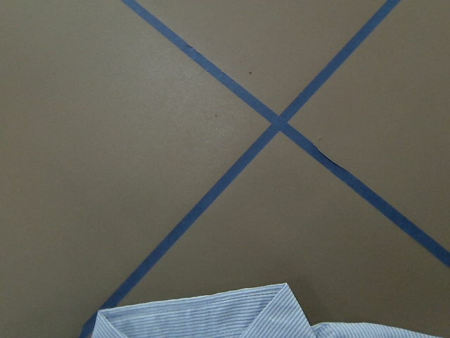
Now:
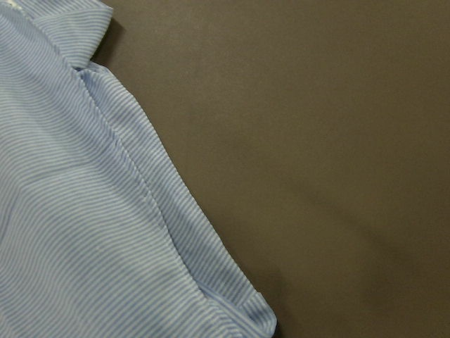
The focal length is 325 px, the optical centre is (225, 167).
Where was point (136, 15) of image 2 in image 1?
out of view
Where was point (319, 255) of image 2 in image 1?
out of view
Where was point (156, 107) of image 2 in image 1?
out of view
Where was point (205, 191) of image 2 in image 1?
out of view
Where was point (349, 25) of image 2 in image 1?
out of view
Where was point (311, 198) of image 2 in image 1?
out of view
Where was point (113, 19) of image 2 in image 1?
out of view
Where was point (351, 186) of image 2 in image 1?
out of view
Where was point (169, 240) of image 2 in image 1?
out of view
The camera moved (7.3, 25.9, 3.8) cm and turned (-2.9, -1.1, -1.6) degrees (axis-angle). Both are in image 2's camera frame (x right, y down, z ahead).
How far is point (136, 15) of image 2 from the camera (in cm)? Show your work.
Match in image 1: out of view, so can't triangulate
Depth by eye ≈ 22.4 cm
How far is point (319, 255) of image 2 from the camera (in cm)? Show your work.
Match in image 1: out of view, so can't triangulate
Depth by eye ≈ 16.9 cm
